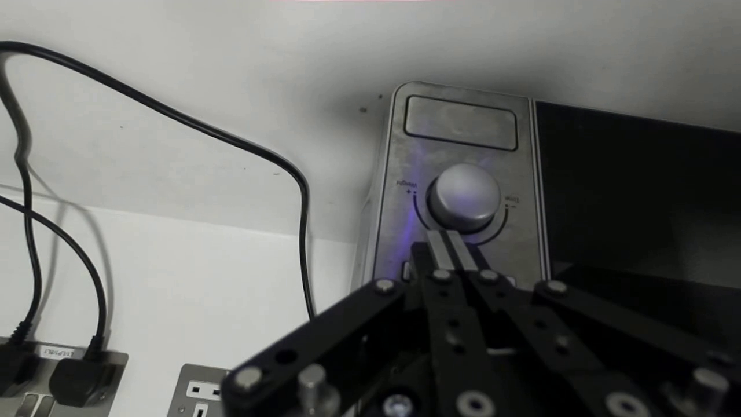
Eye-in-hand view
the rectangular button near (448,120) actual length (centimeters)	5.9
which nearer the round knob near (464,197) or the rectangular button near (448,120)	round knob
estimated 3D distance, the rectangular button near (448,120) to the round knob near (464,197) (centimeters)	5.2
